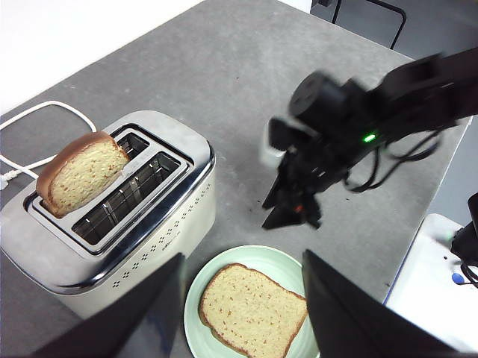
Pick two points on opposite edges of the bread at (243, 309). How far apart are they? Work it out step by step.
True size ≈ 14.0 cm
Opposite edges: (205, 289), (294, 336)
Size in the image = sqrt((294 - 205)^2 + (336 - 289)^2) = 101 px
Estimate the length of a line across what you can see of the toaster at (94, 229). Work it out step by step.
True size ≈ 24.4 cm
Opposite edges: (30, 277), (209, 145)
Size in the image = sqrt((209 - 30)^2 + (277 - 145)^2) = 222 px
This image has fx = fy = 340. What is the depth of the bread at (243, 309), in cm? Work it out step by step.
Distance from the camera = focal length * true size / size in the image = 340 * 14.0 / 101 = 47.1 cm
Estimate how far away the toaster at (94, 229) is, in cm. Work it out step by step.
Distance from the camera = focal length * true size / size in the image = 340 * 24.4 / 222 = 37.4 cm
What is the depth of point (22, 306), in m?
0.491
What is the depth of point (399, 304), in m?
0.527
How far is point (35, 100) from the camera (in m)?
0.736
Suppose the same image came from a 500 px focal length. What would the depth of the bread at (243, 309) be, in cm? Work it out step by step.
Distance from the camera = focal length * true size / size in the image = 500 * 14.0 / 101 = 69.3 cm
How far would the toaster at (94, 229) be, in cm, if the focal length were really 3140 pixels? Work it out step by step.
Distance from the camera = focal length * true size / size in the image = 3140 * 24.4 / 222 = 345.1 cm
